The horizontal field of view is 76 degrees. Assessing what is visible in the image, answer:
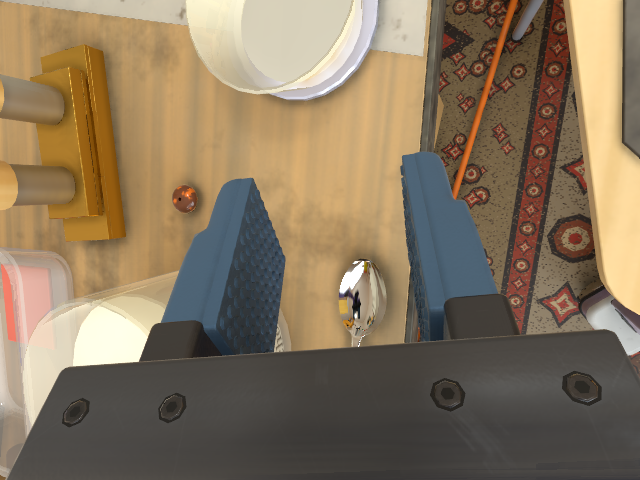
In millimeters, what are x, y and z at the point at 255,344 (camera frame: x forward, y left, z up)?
(105, 17, -27)

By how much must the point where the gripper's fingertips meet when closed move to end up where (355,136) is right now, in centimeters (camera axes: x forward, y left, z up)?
(10.4, -1.5, 5.1)

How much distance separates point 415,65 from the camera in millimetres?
219

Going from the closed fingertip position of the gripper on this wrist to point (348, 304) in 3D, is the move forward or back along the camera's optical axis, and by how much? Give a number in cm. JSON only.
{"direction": "forward", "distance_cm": 11.3}

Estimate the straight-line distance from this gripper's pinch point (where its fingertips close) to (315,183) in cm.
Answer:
12.0

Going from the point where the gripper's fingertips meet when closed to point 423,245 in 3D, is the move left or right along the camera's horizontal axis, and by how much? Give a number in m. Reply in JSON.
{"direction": "right", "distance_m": 0.017}

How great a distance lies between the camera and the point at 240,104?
0.260 m

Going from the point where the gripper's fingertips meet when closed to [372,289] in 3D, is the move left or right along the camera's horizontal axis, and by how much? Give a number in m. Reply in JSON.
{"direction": "right", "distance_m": 0.025}

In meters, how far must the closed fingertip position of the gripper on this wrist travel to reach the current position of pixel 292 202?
0.127

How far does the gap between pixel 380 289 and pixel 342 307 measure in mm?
26

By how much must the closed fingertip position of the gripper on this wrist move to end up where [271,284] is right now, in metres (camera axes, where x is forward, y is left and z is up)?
(-0.006, 0.020, -0.022)

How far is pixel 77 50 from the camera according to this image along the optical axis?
0.931 ft

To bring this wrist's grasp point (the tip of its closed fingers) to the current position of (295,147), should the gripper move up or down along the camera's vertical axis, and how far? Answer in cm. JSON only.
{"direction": "up", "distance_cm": 4.8}

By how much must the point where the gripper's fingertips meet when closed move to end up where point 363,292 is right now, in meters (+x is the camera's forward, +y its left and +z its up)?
(0.111, -0.020, -0.039)

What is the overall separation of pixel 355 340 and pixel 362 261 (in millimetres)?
45

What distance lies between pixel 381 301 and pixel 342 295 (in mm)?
23

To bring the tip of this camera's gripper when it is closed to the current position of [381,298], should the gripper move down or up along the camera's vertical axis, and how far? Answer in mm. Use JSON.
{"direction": "down", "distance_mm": 42}

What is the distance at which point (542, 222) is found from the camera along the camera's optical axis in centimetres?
93.7

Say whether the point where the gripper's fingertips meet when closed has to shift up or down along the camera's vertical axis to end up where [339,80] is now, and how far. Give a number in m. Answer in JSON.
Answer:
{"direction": "up", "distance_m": 0.080}

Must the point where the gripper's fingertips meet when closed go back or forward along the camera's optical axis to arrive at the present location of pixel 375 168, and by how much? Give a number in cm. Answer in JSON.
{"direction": "forward", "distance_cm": 10.2}
